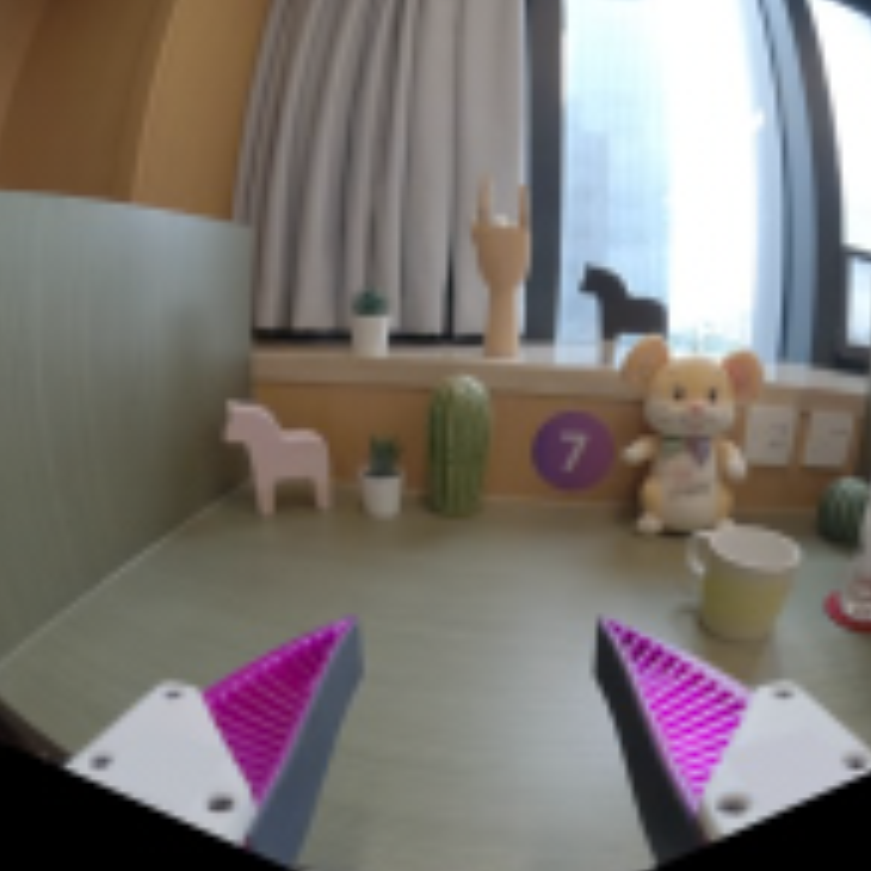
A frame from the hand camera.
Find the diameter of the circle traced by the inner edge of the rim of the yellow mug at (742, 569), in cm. 8.5
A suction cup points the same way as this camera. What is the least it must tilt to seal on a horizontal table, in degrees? 75
